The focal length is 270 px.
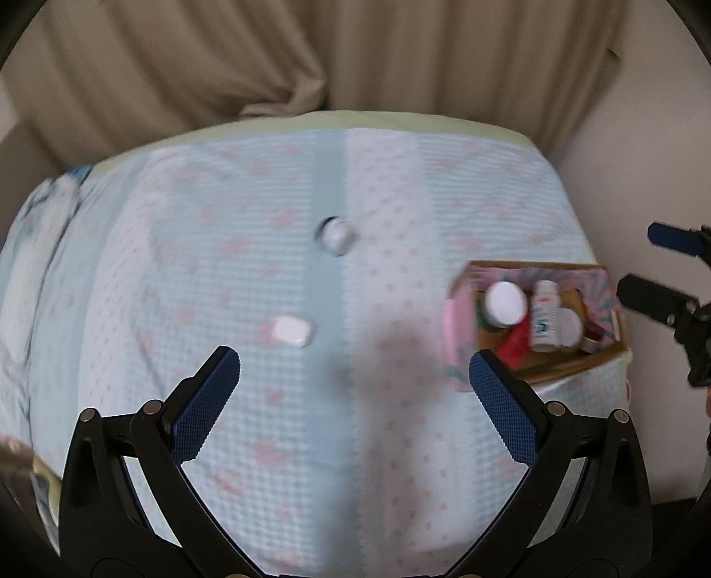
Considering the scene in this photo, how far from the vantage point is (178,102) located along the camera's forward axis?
21.36 inches

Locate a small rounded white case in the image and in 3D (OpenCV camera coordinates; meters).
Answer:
[291,331], at (-0.103, 0.087, 0.432)

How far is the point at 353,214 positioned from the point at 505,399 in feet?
1.66

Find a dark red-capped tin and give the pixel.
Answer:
(593, 340)

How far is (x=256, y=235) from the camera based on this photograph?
520 millimetres

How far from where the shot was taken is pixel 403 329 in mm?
447

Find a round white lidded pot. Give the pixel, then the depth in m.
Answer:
(336, 236), 0.467 m

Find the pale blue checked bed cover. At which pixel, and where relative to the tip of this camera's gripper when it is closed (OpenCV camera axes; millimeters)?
(249,276), offset (-194, -38, 349)

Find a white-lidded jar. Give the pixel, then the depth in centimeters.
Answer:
(505,303), 37.7 centimeters

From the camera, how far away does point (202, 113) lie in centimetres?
60.4

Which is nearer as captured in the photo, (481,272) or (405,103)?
(481,272)

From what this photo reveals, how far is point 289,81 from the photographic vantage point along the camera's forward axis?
566 millimetres

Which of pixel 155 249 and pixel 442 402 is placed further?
pixel 155 249

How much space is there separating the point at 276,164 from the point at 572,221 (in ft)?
2.49

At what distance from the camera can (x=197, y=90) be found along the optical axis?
515 millimetres

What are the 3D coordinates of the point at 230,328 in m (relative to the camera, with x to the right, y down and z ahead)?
(-0.216, 0.087, 0.435)

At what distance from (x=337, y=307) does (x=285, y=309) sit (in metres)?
0.09

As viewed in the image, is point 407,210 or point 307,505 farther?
point 407,210

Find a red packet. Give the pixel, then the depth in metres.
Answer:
[516, 345], 0.364 metres

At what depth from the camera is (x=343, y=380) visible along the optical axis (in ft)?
1.33

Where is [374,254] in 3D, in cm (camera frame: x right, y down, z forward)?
(3.7, -4.4, 51.0)

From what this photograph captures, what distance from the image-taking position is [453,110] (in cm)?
68.0

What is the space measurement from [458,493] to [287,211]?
0.62m
